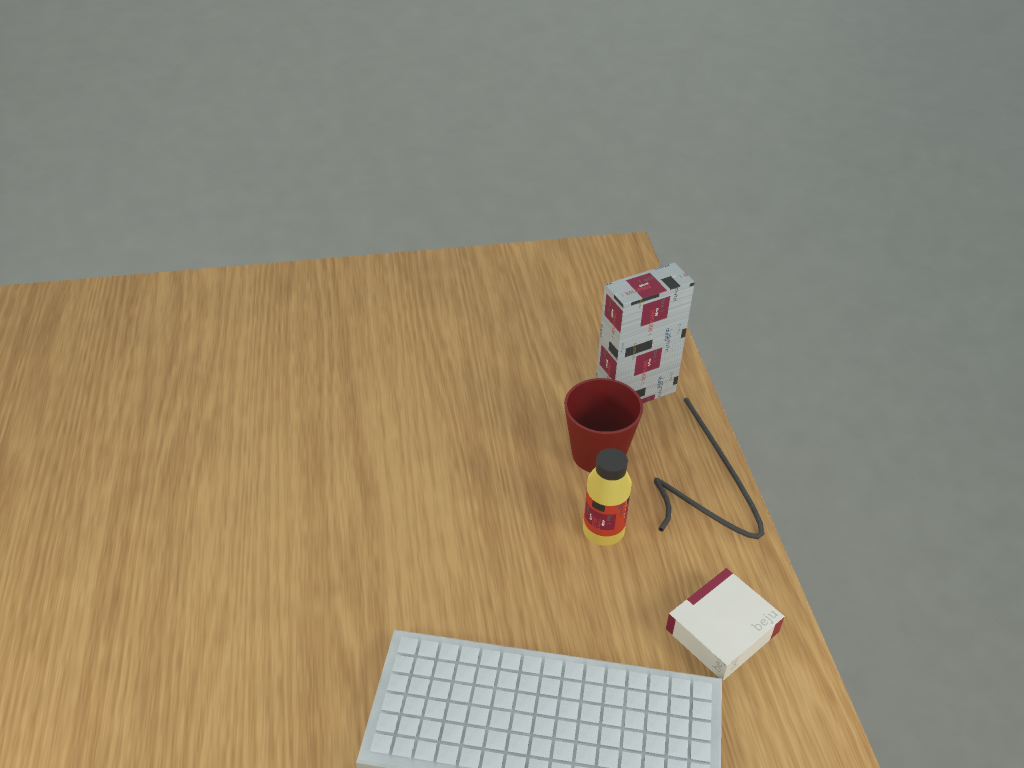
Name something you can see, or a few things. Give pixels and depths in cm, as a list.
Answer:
- cup (603, 415): 110.9 cm
- box (645, 330): 108.3 cm

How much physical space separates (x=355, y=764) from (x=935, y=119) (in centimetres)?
289.8

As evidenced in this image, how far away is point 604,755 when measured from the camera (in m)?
0.840

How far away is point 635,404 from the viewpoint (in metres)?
1.070

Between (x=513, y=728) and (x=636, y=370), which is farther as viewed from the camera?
(x=636, y=370)

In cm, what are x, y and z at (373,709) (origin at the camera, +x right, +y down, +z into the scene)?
(-12.0, 28.2, 87.1)

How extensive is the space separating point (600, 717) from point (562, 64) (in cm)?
280.9

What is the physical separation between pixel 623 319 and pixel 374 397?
1.022ft

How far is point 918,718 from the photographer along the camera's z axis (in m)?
1.656

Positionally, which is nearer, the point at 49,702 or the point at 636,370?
the point at 49,702

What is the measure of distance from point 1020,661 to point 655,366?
106.1cm

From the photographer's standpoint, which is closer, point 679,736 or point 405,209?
point 679,736

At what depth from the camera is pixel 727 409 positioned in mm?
2171

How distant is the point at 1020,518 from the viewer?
196.3 centimetres

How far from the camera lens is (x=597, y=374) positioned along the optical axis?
3.779 ft

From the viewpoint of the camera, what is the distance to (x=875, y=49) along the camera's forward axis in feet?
11.281

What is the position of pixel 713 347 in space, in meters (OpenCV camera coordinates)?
(0.465, -0.084, 2.316)

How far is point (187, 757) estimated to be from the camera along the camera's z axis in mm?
852
